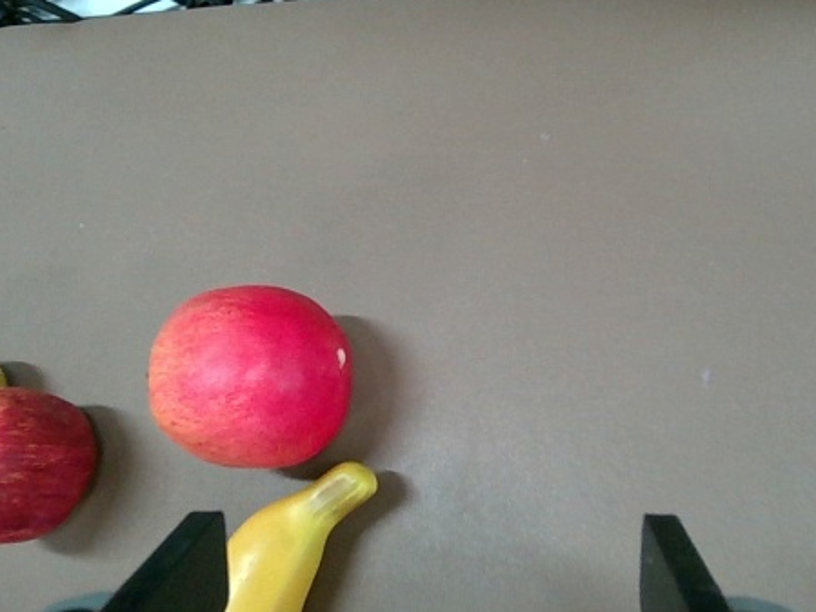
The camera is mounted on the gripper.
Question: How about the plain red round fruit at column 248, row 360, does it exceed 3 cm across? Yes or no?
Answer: yes

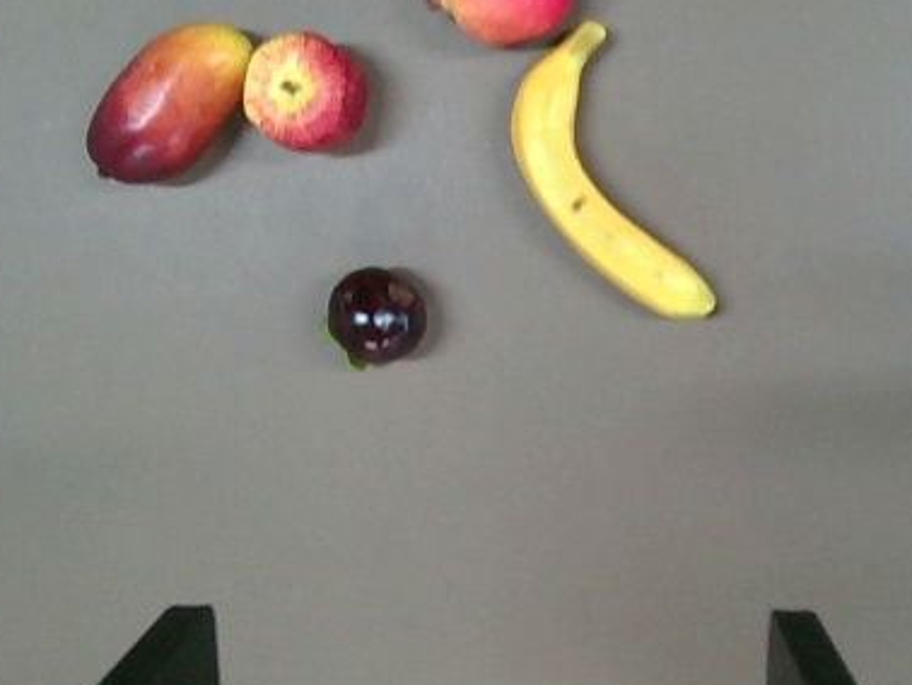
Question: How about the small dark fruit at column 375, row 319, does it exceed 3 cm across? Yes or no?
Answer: yes

